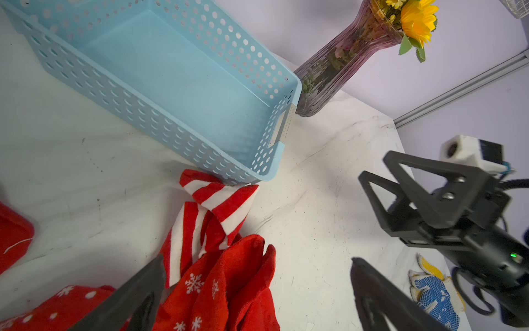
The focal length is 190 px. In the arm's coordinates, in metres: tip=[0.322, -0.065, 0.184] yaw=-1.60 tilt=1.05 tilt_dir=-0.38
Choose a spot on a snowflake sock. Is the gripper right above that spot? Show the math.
Snowflake sock: pixel (212, 284)
Spot straight below the gripper: (191, 267)
Offset right in the picture ≈ 0.014 m
Offset up in the picture ≈ -0.015 m
Picture right, in the arm's axes = (cos(yaw), sin(yaw)) = (cos(-1.60), sin(-1.60)) = (-0.029, -1.000)
Picture up, in the arm's axes = (-sin(yaw), cos(yaw)) = (1.000, -0.029)
Move = offset right × picture right + offset up × picture up = 0.014 × (-0.029, -1.000) + (-0.015) × (1.000, -0.029) = (-0.015, -0.014) m
Goal = tip + move = (0.322, -0.065) + (-0.015, -0.014) = (0.307, -0.079) m
Length of the move = √((-0.015)² + (-0.014)²) = 0.021 m
Lined up (within 0.02 m)? 0.021 ≥ 0.02, so no
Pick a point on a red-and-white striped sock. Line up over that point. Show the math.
Red-and-white striped sock: pixel (220, 201)
Spot straight below the gripper: (191, 267)
Offset right in the picture ≈ 0.013 m
Offset up in the picture ≈ 0.063 m
Picture right, in the arm's axes = (cos(yaw), sin(yaw)) = (cos(-1.60), sin(-1.60)) = (-0.029, -1.000)
Picture up, in the arm's axes = (-sin(yaw), cos(yaw)) = (1.000, -0.029)
Move = offset right × picture right + offset up × picture up = 0.013 × (-0.029, -1.000) + 0.063 × (1.000, -0.029) = (0.063, -0.015) m
Goal = tip + move = (0.322, -0.065) + (0.063, -0.015) = (0.385, -0.080) m
Length of the move = √(0.063² + (-0.015)²) = 0.065 m
Lined up before the move (within 0.02 m)? 0.065 ≥ 0.02, so no
